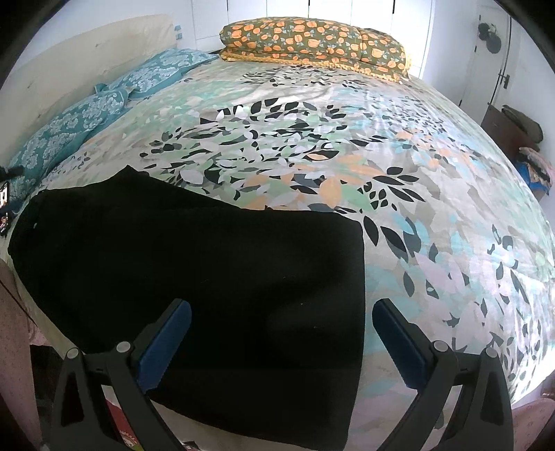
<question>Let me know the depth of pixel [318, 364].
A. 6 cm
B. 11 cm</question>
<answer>B</answer>
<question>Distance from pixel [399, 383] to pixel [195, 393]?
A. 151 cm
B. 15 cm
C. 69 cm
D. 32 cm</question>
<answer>B</answer>
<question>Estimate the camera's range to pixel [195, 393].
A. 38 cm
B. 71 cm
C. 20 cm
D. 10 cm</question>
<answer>D</answer>
